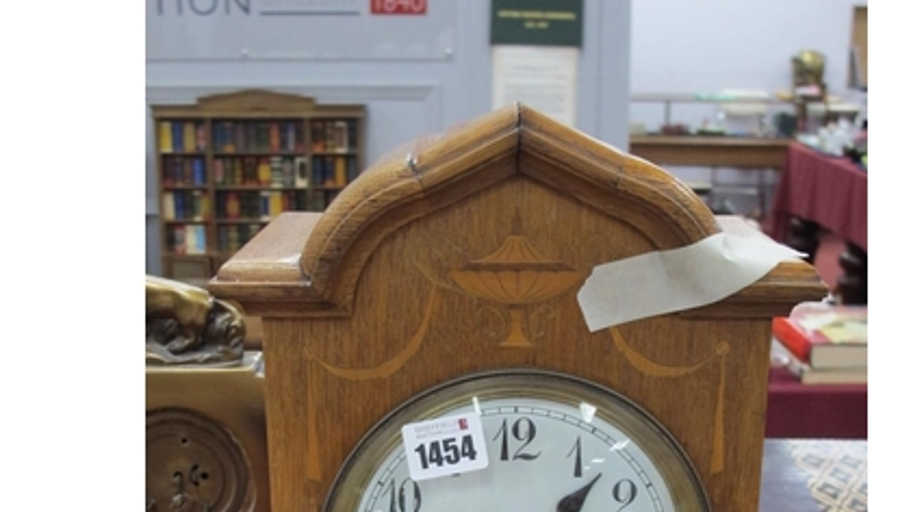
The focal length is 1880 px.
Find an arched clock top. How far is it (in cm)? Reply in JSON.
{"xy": [458, 178], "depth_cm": 81.7}
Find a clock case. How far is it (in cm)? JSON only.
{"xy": [419, 328], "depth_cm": 84.6}
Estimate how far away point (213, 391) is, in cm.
107.3
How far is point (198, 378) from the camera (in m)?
1.071
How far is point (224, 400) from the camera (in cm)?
107.3
